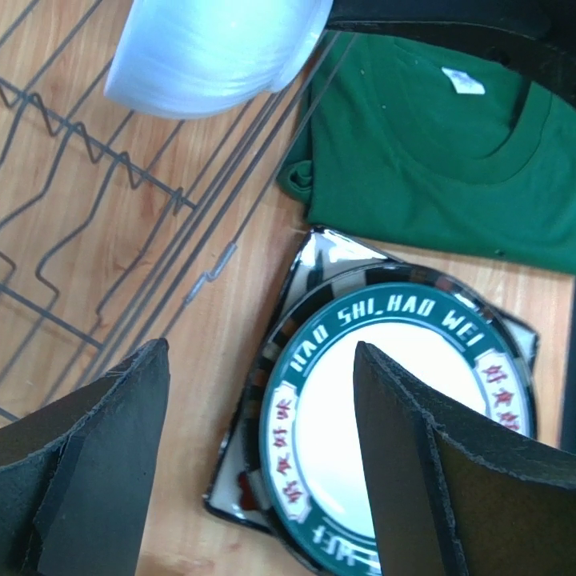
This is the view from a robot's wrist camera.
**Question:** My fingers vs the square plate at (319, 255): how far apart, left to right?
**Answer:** right 39 mm

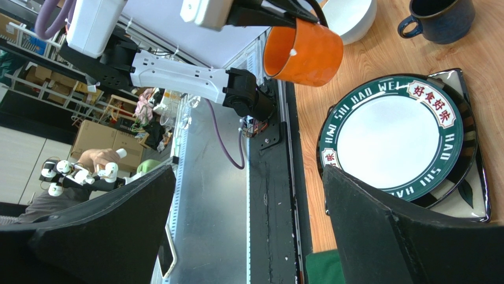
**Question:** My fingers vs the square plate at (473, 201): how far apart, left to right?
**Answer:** right 265 mm

